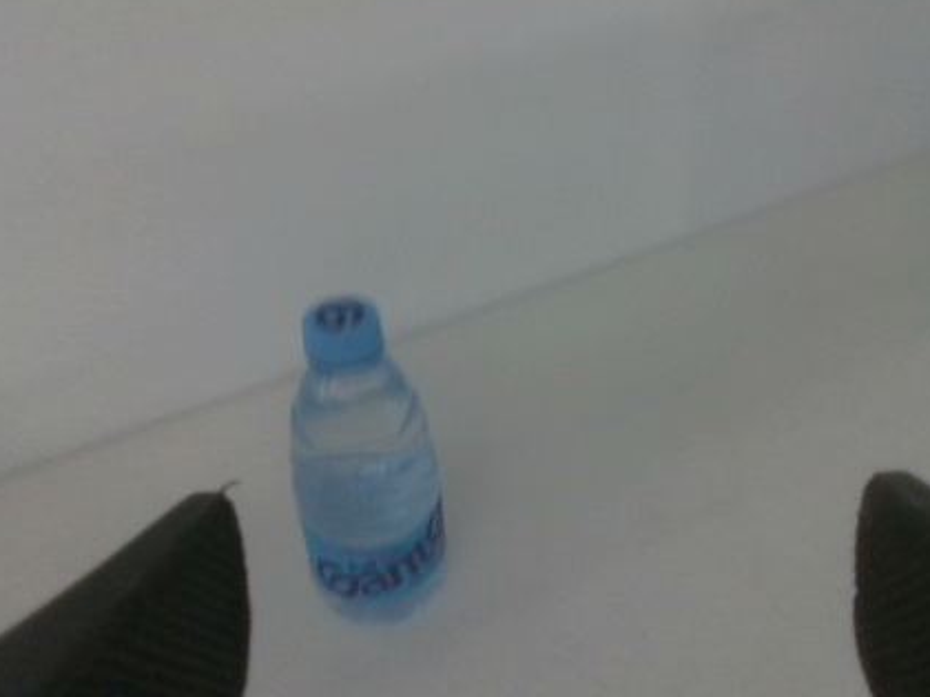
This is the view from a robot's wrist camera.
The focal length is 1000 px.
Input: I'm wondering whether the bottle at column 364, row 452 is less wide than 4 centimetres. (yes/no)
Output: no
